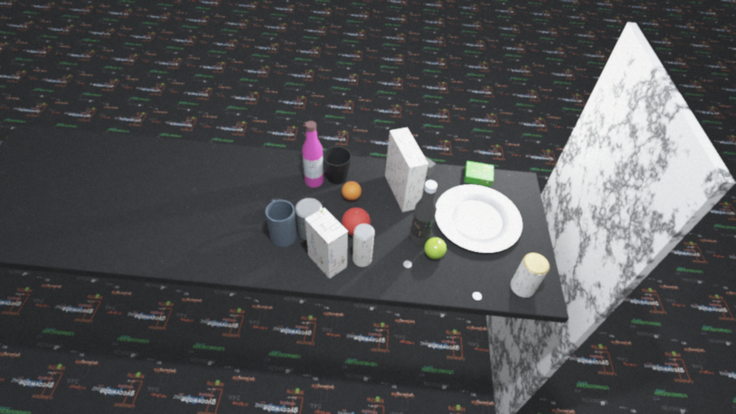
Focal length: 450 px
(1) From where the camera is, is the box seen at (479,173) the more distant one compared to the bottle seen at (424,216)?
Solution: Yes
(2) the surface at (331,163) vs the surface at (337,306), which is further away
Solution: surface at (337,306)
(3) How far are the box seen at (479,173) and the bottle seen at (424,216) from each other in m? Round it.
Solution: 0.4
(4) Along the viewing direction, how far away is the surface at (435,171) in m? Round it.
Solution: 1.5
